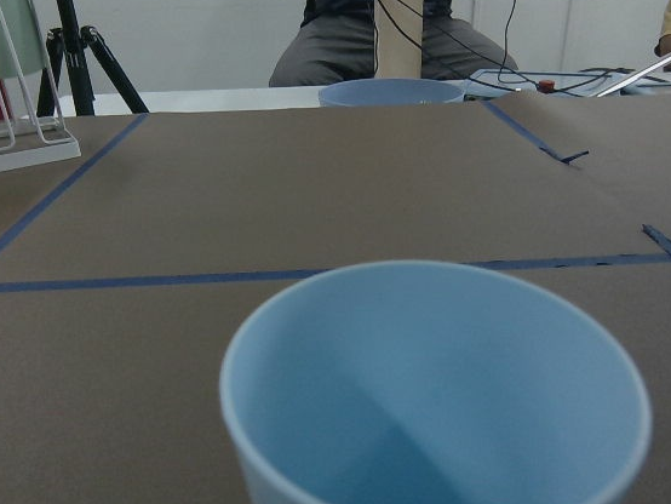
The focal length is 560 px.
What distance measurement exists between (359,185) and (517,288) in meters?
0.31

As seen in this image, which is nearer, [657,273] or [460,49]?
[657,273]

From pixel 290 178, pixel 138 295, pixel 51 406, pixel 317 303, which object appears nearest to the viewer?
pixel 317 303

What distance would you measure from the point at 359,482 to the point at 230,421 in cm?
6.5

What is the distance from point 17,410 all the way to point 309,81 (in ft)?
4.04

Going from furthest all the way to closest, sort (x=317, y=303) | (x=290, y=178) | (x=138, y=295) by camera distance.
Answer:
(x=290, y=178), (x=138, y=295), (x=317, y=303)

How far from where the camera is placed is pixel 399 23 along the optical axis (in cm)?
117.9

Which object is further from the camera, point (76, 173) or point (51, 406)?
point (76, 173)

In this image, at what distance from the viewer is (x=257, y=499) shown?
0.325 ft

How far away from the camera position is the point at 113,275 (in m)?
0.32

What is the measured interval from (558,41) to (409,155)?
234.5 cm

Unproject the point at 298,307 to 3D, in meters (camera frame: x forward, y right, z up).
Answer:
(0.134, -0.009, -0.013)

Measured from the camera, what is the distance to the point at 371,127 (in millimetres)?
579

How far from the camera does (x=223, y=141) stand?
554 mm

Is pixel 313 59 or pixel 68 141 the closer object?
pixel 68 141

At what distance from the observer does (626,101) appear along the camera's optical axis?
64.9cm

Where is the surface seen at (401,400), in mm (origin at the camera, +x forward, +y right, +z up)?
(150, 18, -39)

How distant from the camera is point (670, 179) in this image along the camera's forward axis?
42.4 cm

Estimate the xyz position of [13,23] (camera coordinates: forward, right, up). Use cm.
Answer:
(49.1, -28.2, 20.1)

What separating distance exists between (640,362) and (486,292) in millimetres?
144

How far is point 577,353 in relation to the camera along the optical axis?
0.12 meters

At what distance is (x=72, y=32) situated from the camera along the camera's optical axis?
0.76m

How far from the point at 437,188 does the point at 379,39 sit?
0.87 meters
